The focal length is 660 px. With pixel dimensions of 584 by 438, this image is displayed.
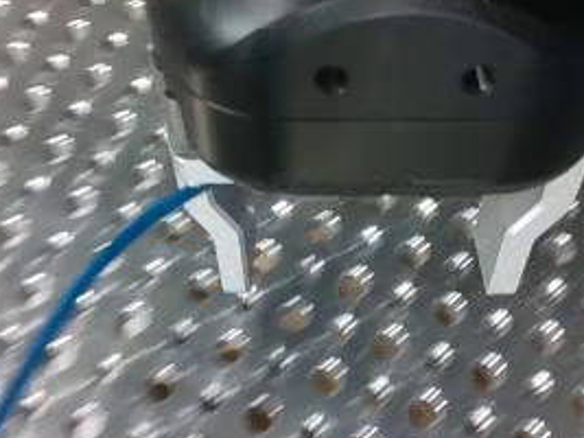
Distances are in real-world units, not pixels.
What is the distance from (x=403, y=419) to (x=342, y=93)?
4.71 inches

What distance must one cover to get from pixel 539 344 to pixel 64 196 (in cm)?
14.5

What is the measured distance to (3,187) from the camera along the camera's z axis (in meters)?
0.202

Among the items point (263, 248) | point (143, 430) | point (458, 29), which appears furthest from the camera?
point (263, 248)

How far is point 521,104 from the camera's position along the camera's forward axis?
0.080m

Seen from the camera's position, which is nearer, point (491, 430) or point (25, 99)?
point (491, 430)

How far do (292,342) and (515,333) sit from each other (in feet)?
0.210

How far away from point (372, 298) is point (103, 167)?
9.0 cm

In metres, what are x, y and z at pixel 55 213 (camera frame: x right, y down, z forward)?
(-0.069, -0.001, 0.198)

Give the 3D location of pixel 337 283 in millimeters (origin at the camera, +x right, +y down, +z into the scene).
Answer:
(13, 19, 192)

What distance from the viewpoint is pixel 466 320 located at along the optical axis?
0.188m

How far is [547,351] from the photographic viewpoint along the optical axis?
0.606 ft

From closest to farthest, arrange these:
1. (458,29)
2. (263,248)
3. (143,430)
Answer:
(458,29) → (143,430) → (263,248)

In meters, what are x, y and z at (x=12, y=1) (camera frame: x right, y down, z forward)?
(-0.094, -0.073, 0.232)

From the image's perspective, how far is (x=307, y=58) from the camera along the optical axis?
3.01 inches

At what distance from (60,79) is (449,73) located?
172mm

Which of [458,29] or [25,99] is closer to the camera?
[458,29]

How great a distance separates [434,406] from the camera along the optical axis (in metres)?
0.177

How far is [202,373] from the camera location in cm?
17.9

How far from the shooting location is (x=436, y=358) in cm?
18.3

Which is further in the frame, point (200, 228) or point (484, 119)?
point (200, 228)

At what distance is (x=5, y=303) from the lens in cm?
18.6
